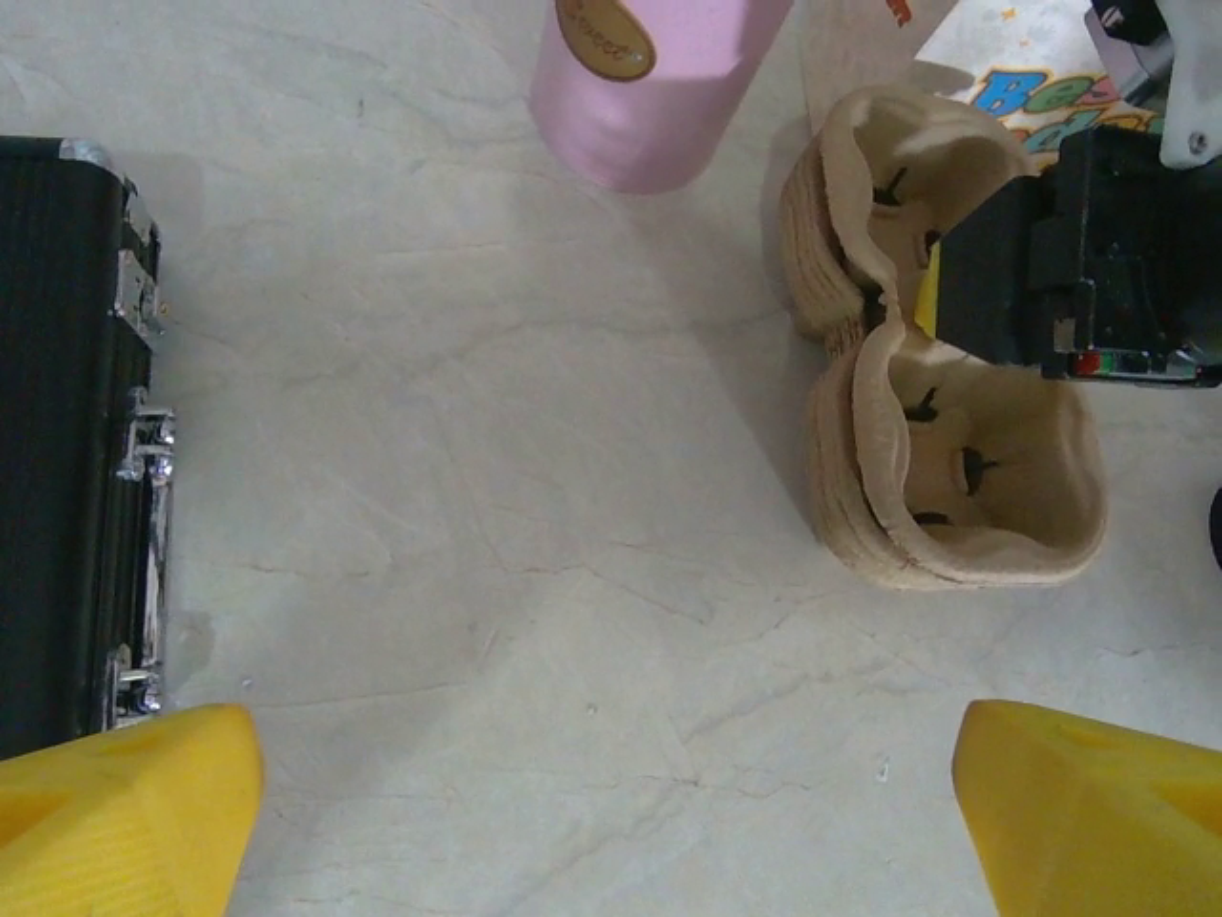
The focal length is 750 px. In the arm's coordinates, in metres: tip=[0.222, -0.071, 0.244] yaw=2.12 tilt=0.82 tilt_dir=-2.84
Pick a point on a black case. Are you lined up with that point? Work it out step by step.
Black case: pixel (67, 440)
Where the gripper would land if lowered vertically: (463, 727)
Error right in the picture ≈ -0.136 m
Error up in the picture ≈ 0.089 m
Picture right, in the arm's axes = (cos(yaw), sin(yaw)) = (cos(2.12), sin(2.12)) = (-0.522, 0.853)
Picture up, in the arm's axes = (-sin(yaw), cos(yaw)) = (-0.853, -0.522)
Move = error right · picture right + error up · picture up = -0.136 · (-0.522, 0.853) + 0.089 · (-0.853, -0.522) = (-0.005, -0.162) m
New position = tip + move = (0.222, -0.071) + (-0.005, -0.162) = (0.217, -0.233) m
Distance to move = √((-0.005)² + (-0.162)²) = 0.162 m
Lined up (within 0.02 m)? 0.162 ≥ 0.02, so no
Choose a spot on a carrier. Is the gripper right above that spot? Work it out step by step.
Carrier: pixel (955, 480)
Where the gripper would land if lowered vertically: (463, 727)
Error right in the picture ≈ 0.203 m
Error up in the picture ≈ 0.100 m
Picture right, in the arm's axes = (cos(yaw), sin(yaw)) = (cos(2.12), sin(2.12)) = (-0.522, 0.853)
Picture up, in the arm's axes = (-sin(yaw), cos(yaw)) = (-0.853, -0.522)
Move = error right · picture right + error up · picture up = 0.203 · (-0.522, 0.853) + 0.100 · (-0.853, -0.522) = (-0.191, 0.121) m
New position = tip + move = (0.222, -0.071) + (-0.191, 0.121) = (0.031, 0.050) m
Distance to move = √((-0.191)² + 0.121²) = 0.226 m
Lined up (within 0.02 m)? 0.226 ≥ 0.02, so no
